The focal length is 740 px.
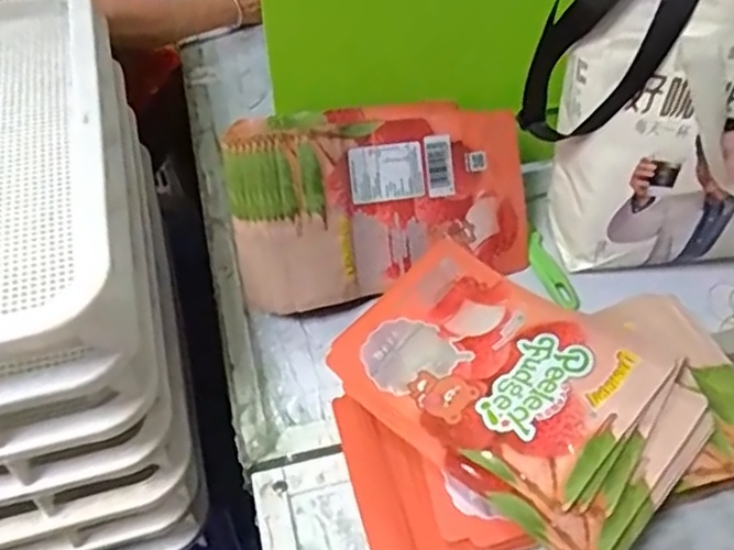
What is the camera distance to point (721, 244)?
26.46 inches

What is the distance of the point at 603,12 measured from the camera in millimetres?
554

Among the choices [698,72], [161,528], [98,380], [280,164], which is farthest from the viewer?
[161,528]

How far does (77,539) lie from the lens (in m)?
0.656

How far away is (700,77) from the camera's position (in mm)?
559

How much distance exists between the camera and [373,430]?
586 mm

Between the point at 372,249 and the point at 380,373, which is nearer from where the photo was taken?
the point at 380,373

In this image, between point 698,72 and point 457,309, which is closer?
point 698,72

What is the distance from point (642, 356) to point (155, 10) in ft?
2.325

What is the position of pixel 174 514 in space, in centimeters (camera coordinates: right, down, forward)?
(-17.9, 22.2, 68.3)

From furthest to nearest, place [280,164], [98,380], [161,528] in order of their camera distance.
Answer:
[161,528]
[280,164]
[98,380]

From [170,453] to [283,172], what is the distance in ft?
0.861

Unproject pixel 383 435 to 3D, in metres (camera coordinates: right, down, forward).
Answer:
(0.013, 0.127, 0.582)

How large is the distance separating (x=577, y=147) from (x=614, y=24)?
0.381 feet

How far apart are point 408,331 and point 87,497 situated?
0.306m

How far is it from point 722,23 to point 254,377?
0.461 metres

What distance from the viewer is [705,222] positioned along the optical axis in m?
0.651

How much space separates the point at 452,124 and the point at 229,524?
0.565m

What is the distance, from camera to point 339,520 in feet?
1.845

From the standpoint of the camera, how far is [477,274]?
2.116ft

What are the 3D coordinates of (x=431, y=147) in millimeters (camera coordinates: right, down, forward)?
(59, -116, 674)

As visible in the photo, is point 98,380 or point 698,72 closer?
point 98,380

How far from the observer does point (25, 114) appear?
2.050 ft
